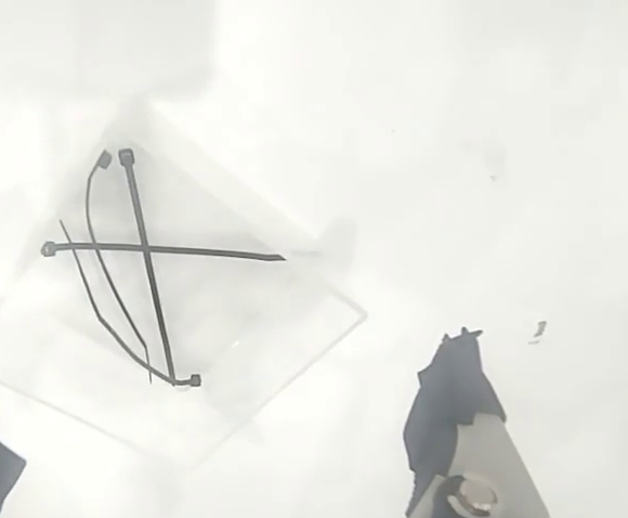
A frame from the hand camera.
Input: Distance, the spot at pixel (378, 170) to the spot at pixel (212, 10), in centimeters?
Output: 7.5 centimetres
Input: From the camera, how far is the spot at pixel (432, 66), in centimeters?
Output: 17.3 centimetres
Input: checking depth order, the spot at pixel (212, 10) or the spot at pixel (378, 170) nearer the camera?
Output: The spot at pixel (212, 10)
